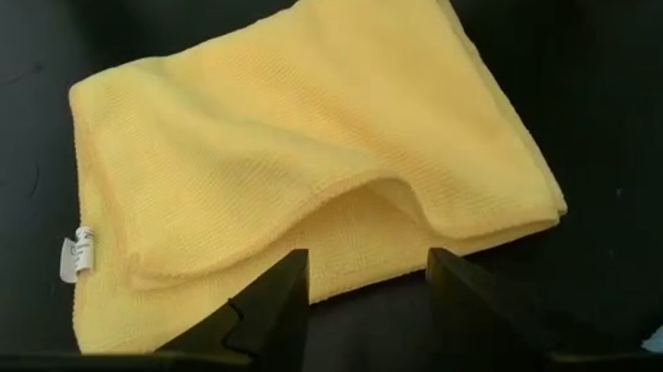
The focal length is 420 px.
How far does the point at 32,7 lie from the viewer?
0.966ft

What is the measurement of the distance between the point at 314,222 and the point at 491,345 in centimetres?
9.1

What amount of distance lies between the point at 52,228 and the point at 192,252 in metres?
0.096

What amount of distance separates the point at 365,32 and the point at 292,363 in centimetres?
13.9

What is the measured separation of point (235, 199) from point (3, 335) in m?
0.122

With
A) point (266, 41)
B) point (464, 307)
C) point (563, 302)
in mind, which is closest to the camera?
point (464, 307)

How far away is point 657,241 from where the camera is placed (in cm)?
14.8

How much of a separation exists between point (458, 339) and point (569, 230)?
9.6 cm

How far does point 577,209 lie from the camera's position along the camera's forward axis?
0.522ft

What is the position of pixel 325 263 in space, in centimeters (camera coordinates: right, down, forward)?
(-0.2, 2.8, 15.1)

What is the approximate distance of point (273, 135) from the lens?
160mm

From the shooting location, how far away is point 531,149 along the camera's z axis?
0.501 ft

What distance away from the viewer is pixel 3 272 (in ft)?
0.621

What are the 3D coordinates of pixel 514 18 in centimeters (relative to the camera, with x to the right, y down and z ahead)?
(9.3, -8.5, 21.2)

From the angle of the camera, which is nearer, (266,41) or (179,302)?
(179,302)

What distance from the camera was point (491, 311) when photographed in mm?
71

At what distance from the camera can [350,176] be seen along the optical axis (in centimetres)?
13.9

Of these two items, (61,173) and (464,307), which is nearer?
(464,307)

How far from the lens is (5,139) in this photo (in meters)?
0.233

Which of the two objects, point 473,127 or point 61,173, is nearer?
point 473,127

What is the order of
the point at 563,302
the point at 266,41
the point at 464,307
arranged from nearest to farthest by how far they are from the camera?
the point at 464,307, the point at 563,302, the point at 266,41

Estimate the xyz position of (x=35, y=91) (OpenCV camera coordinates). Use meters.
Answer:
(-0.177, -0.056, 0.249)
